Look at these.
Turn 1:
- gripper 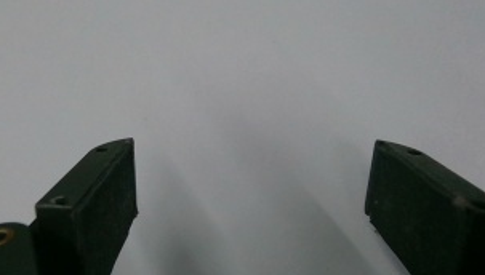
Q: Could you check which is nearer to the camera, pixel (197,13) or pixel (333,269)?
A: pixel (333,269)
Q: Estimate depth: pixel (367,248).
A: 11.4 cm
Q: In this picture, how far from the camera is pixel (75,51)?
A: 16.6 cm
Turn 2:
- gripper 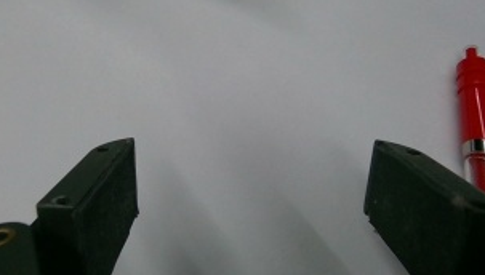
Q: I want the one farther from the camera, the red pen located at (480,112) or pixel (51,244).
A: the red pen located at (480,112)
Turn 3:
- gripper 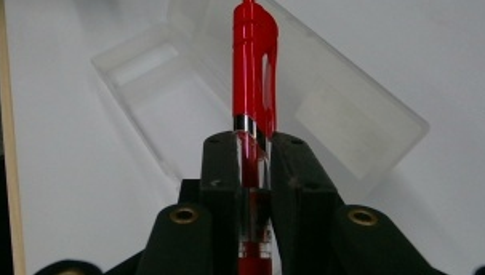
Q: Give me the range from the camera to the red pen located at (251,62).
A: 9.7 cm
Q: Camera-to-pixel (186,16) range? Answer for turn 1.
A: 17.5 cm
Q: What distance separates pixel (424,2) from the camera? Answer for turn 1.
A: 17.2 cm
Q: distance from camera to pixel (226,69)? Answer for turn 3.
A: 25.7 cm
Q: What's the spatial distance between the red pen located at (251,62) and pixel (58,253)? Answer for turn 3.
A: 19.2 cm
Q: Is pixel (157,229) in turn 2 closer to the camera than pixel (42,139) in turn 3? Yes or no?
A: yes
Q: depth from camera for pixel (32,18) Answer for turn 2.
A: 19.0 cm
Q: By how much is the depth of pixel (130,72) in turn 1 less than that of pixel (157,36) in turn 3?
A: 15.2 cm
